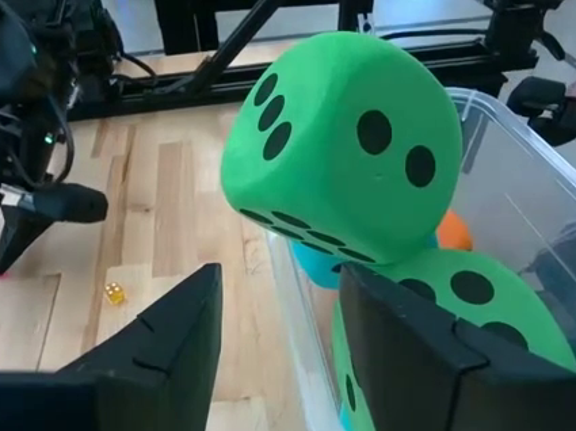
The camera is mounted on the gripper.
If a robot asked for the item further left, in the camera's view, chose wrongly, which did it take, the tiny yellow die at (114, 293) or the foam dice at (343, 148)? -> the foam dice
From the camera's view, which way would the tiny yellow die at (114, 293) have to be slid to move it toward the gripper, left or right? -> right
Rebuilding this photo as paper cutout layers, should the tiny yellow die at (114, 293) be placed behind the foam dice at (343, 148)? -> yes
